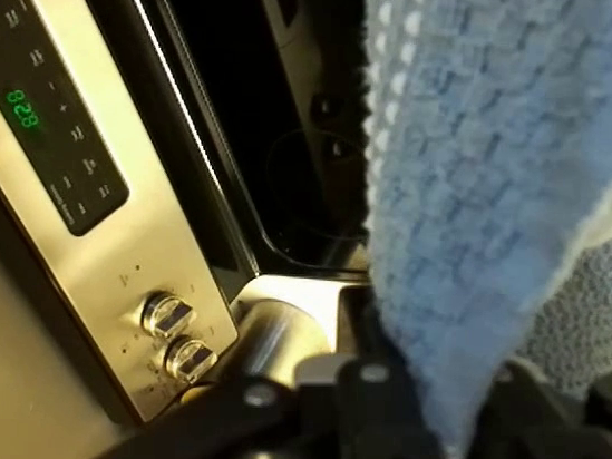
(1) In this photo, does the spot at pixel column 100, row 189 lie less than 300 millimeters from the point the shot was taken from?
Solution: No
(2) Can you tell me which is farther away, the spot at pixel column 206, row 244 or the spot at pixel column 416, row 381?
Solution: spot at pixel column 206, row 244
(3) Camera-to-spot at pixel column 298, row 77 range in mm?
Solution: 1032
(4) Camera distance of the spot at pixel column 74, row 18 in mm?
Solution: 710
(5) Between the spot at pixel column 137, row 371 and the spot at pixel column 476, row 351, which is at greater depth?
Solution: spot at pixel column 137, row 371
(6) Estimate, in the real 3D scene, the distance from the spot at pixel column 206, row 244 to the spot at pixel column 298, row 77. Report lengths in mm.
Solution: 238
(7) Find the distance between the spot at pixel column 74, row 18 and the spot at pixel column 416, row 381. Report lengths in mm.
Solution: 652
